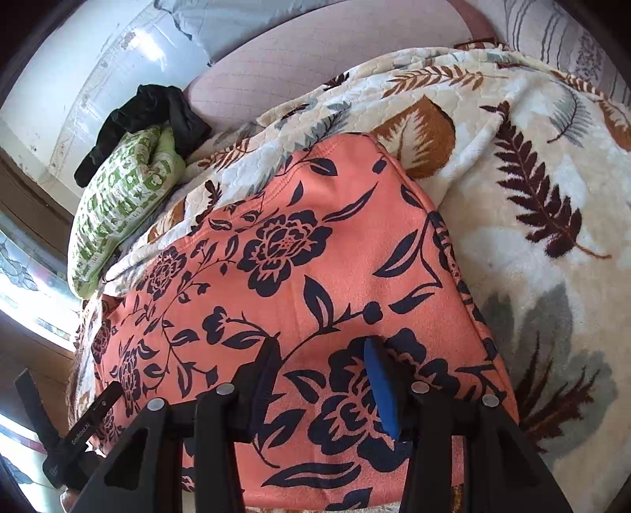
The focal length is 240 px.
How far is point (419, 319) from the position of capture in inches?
4.04

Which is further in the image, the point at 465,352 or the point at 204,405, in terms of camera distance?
the point at 465,352

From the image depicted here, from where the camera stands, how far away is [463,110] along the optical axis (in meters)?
0.192

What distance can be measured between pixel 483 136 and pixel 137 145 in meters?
0.593

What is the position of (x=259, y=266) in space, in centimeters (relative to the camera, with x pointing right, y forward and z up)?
(-4.3, 17.0, 0.8)

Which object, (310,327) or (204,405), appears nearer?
(204,405)

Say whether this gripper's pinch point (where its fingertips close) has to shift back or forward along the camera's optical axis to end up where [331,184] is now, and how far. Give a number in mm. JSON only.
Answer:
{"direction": "forward", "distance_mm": 48}

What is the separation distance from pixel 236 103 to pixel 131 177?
0.838 ft

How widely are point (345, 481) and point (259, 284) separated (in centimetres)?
12.9

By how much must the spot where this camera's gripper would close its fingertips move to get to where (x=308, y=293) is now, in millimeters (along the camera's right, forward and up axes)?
(-8, 11, 28)

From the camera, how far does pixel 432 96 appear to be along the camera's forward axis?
0.221m

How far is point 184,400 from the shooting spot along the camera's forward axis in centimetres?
13.6

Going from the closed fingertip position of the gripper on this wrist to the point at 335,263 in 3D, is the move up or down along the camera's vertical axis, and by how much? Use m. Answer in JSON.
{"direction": "up", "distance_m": 0.045}

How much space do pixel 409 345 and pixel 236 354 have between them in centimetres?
10.3

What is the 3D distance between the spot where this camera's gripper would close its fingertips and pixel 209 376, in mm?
80

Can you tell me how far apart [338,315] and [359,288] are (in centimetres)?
1.8

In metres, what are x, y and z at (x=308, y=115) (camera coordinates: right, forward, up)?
(-0.018, 0.321, 0.258)

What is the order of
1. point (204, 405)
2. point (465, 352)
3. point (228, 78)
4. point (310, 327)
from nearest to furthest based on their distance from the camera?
1. point (204, 405)
2. point (465, 352)
3. point (310, 327)
4. point (228, 78)

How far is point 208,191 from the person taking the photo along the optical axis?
332 millimetres

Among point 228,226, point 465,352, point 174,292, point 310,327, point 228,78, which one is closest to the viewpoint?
point 465,352

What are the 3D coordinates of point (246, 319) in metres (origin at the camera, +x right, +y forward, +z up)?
(-0.047, 0.150, -0.026)

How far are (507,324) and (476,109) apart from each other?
24.5 centimetres

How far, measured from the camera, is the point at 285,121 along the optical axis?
13.52 inches

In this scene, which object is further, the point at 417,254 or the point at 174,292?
the point at 174,292

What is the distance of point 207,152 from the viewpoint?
424 millimetres

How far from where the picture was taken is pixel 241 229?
0.209 m

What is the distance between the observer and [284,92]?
1.189ft
